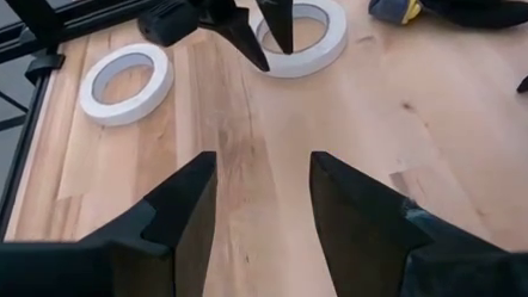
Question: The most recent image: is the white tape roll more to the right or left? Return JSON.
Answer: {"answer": "left"}

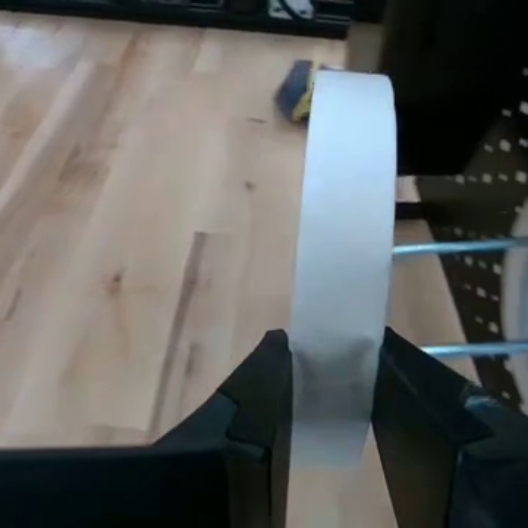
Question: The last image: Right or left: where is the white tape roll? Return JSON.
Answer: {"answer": "right"}

